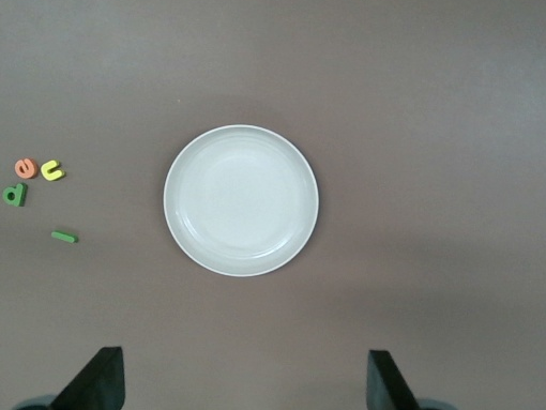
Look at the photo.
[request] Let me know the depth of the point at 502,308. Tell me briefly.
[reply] Estimated at 23 inches.
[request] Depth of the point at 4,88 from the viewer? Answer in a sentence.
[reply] It's roughly 21 inches from the lens.
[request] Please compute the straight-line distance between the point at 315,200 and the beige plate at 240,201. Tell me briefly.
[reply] approx 4 inches
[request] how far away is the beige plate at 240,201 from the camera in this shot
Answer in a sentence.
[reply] It's roughly 22 inches from the lens.
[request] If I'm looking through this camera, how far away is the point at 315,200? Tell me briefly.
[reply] Estimated at 21 inches.
